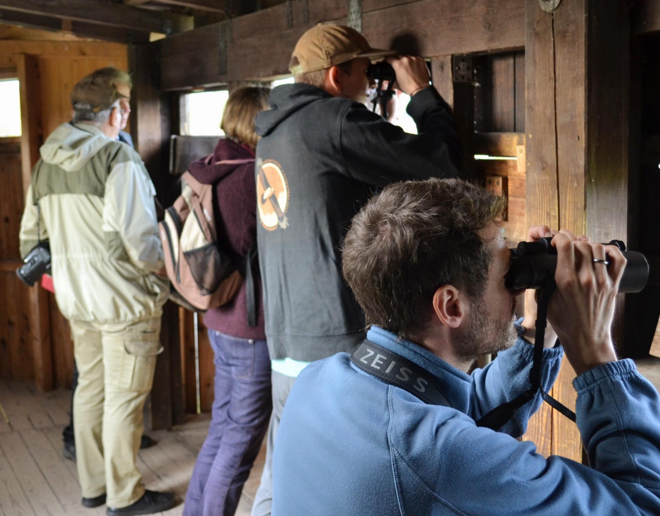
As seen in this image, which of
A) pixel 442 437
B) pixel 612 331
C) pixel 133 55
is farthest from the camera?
pixel 133 55

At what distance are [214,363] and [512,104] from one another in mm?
1487

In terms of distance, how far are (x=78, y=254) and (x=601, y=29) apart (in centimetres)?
232

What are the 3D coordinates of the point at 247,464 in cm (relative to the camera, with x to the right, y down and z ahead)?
(-30, 75, 294)

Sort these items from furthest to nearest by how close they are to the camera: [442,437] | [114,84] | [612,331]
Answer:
[114,84]
[612,331]
[442,437]

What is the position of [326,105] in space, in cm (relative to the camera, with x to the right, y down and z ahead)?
(-1, -41, 220)

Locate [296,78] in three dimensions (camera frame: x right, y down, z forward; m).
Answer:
(-0.10, -0.53, 2.41)

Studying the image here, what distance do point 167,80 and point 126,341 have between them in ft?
4.89

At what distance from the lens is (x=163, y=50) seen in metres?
4.19

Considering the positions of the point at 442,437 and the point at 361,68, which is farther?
the point at 361,68

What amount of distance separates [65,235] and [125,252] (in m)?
0.26

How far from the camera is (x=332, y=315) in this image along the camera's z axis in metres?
2.27

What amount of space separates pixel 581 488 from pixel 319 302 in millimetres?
1262

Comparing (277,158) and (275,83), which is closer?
(277,158)

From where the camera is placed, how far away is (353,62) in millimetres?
2340

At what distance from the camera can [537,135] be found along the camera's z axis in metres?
1.99

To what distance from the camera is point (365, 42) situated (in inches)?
92.3

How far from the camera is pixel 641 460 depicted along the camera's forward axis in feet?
3.76

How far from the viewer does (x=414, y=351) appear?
125cm

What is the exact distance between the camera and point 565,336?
1280mm

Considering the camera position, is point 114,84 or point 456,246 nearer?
point 456,246

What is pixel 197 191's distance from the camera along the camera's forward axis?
2864 mm

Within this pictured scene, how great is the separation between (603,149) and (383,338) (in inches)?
35.2
